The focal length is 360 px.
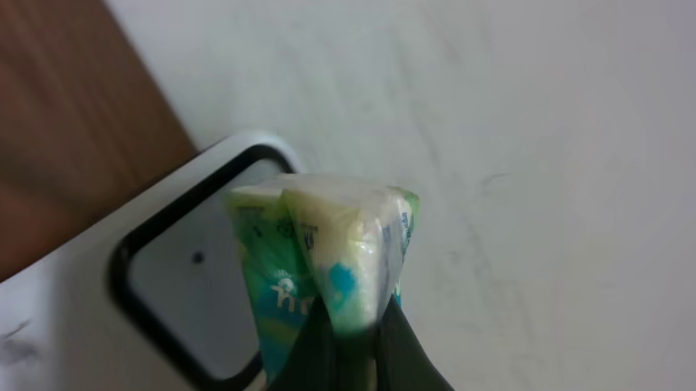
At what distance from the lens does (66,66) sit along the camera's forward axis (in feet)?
0.581

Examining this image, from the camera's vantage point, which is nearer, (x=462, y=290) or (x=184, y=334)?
(x=184, y=334)

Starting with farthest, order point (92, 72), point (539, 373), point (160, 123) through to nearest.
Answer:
point (539, 373) → point (160, 123) → point (92, 72)

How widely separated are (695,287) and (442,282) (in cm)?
13.0

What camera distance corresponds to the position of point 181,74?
0.218m

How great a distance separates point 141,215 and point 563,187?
0.627 feet

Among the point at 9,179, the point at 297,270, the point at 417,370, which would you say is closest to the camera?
the point at 417,370

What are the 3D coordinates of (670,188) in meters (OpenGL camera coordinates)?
(0.154, 0.003, -0.173)

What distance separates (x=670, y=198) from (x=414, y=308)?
15.4 cm

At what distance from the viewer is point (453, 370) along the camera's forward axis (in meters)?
0.268

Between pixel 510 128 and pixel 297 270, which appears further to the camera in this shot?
pixel 510 128

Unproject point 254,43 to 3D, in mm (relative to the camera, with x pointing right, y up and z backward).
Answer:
(-51, 83, -197)

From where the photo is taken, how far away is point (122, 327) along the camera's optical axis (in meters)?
0.111

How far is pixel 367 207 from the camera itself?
0.084 m

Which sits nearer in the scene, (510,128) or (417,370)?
(417,370)

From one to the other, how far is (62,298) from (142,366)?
0.032 metres

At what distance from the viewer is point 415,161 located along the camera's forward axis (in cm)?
20.2

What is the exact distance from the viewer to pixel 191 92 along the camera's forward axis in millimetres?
222

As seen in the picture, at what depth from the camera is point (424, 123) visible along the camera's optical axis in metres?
0.191

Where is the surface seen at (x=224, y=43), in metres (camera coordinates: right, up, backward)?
(-0.069, 0.085, -0.202)

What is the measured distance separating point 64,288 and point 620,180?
0.755 ft

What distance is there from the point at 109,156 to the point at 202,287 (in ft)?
0.341

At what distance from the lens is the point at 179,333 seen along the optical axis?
12.2cm
